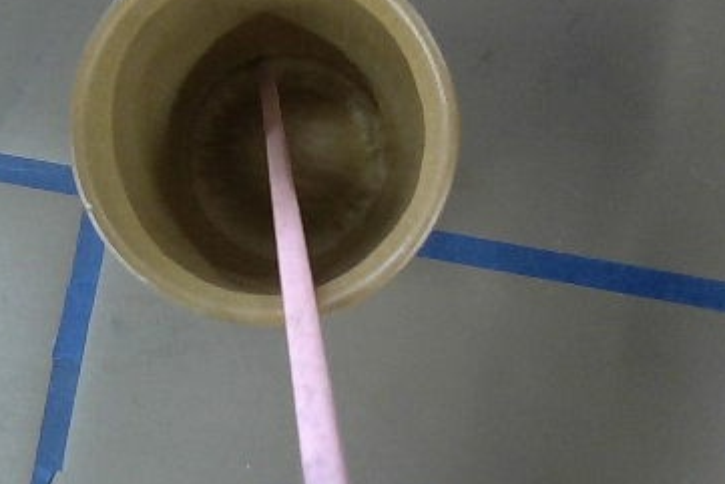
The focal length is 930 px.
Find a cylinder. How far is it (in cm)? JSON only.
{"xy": [169, 135], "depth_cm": 27.0}
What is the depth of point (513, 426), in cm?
31.8
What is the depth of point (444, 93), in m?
0.19
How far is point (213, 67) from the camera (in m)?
0.28
